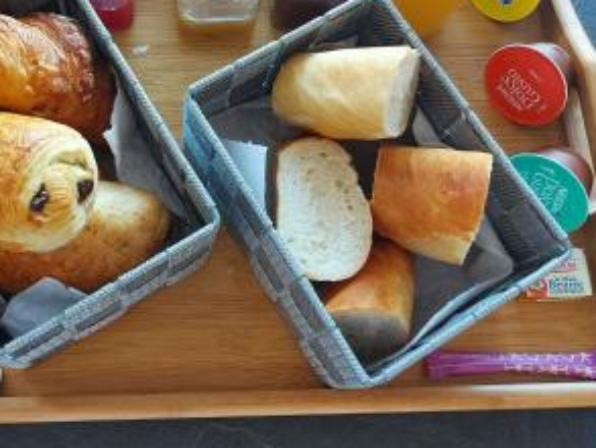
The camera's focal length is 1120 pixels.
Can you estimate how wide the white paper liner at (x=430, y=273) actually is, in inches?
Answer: 7.1 inches.
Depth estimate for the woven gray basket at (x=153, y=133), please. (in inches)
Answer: 23.9 inches.
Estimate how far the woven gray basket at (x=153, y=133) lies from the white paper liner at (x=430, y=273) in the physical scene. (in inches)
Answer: 7.2 inches.
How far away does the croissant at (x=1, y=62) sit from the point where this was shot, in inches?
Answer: 22.4 inches.
